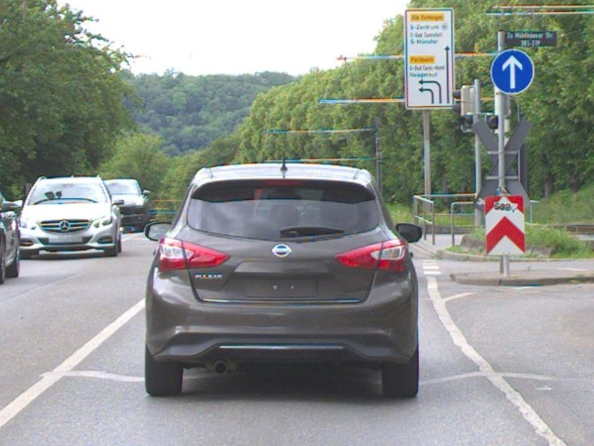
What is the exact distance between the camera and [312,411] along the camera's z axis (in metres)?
16.7

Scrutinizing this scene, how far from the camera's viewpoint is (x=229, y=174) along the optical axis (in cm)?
1763

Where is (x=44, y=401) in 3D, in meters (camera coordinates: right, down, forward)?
(-1.61, 1.13, 17.40)

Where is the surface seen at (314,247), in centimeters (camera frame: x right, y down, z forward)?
(11, 15, 1664)

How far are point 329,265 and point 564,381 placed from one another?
3351mm

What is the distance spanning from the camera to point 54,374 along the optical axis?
780 inches

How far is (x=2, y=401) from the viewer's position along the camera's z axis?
1756 centimetres

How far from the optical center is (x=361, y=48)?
2693 inches

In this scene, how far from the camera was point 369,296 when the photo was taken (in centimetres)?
1661

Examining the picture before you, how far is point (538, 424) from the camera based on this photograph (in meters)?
15.6

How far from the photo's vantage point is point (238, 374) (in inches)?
657

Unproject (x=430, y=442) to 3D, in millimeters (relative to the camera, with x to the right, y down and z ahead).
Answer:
(736, 1202, 14996)

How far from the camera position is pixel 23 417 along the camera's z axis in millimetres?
16120
